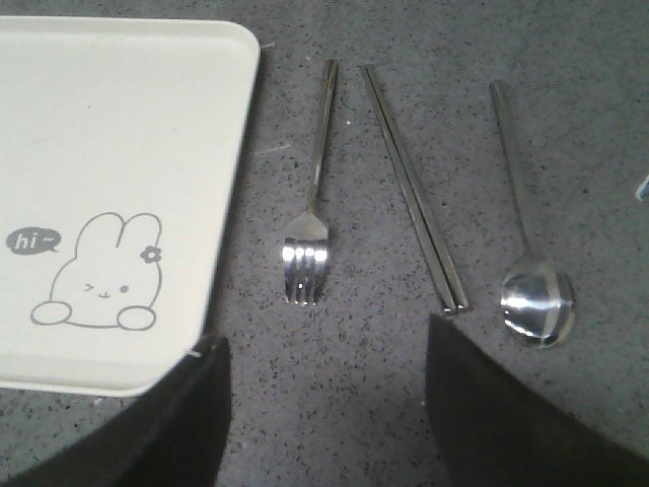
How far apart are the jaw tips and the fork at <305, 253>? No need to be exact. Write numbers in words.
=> one hundred sixty-five millimetres
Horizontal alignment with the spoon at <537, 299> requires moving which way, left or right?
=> right
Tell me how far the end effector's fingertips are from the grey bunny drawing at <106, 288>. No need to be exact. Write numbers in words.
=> one hundred ninety-eight millimetres
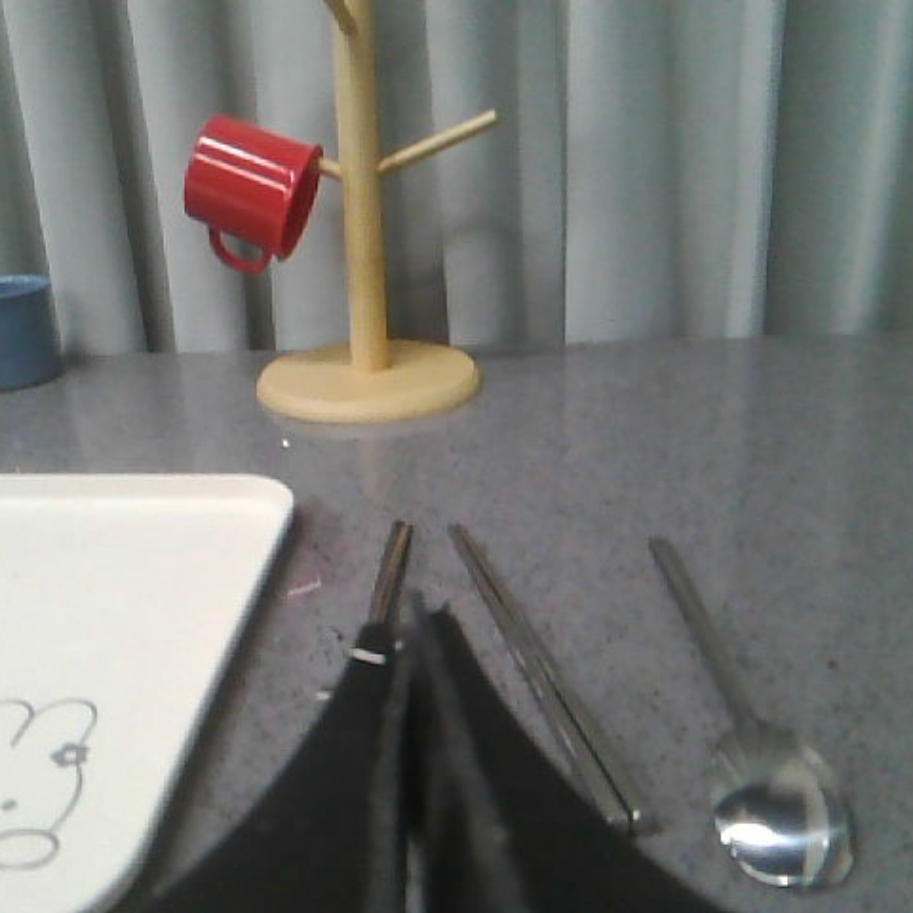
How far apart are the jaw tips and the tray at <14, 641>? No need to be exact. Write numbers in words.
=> two hundred eighty-two millimetres
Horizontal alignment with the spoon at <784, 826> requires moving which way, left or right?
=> right
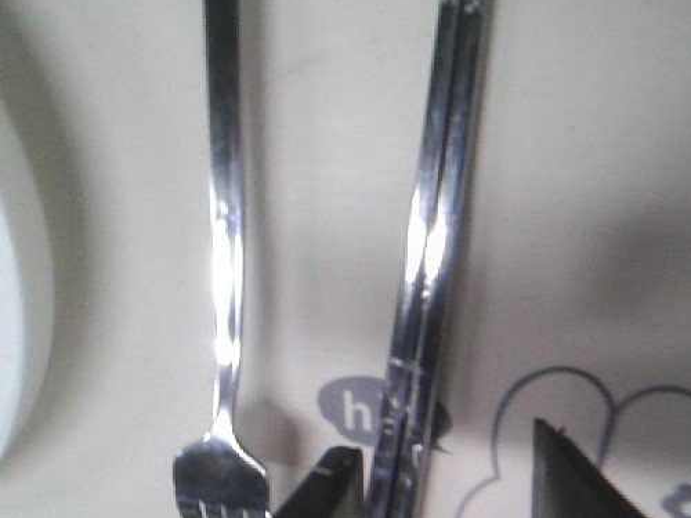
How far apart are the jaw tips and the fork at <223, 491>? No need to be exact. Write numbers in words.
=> sixty-five millimetres
